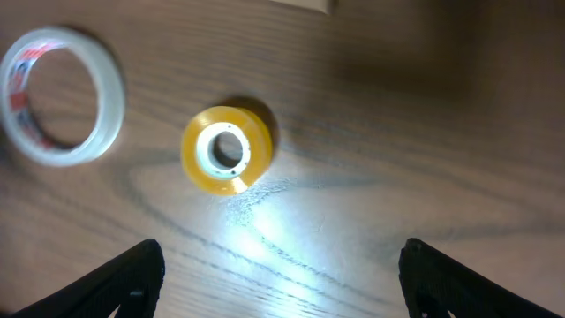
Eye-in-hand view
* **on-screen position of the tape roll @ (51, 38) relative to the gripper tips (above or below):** Above.
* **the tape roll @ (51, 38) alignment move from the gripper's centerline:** 15.7 cm left, 6.5 cm up.
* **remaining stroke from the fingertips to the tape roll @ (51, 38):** 13.7 cm.
